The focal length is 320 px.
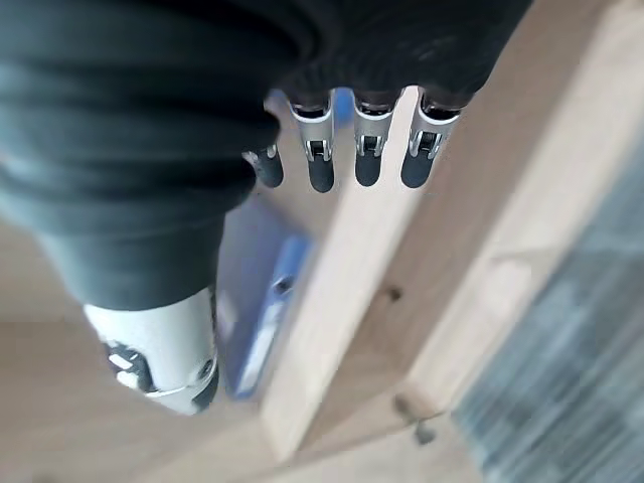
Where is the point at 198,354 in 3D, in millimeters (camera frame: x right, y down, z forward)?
(-27, 25, 81)

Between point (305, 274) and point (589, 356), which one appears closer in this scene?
point (305, 274)

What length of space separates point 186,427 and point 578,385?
25.13 inches

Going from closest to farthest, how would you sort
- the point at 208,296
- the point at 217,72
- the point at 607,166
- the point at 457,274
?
1. the point at 217,72
2. the point at 208,296
3. the point at 607,166
4. the point at 457,274

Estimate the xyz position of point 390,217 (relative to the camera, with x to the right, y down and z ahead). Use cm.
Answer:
(9.4, -4.1, 35.1)

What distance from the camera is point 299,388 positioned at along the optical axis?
44.9cm

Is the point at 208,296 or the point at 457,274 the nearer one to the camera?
the point at 208,296

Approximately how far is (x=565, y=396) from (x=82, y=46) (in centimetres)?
76.0

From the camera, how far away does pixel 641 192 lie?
50.8 centimetres

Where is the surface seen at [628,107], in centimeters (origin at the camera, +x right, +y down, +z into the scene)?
(49.5, -22.7, 48.1)

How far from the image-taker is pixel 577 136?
530mm

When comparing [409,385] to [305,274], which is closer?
[305,274]

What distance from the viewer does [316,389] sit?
42.3 cm

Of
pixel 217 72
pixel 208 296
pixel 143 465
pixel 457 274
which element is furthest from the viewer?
pixel 457 274

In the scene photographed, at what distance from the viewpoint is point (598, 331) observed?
0.53m

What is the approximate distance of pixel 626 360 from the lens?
1.646ft

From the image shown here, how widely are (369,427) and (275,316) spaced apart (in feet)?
0.91

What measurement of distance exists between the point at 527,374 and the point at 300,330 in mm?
468

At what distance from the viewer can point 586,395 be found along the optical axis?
0.54 meters

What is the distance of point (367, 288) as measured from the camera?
1.209 feet

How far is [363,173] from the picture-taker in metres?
0.17

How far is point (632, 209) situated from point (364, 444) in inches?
22.91

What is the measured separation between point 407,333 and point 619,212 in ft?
1.43
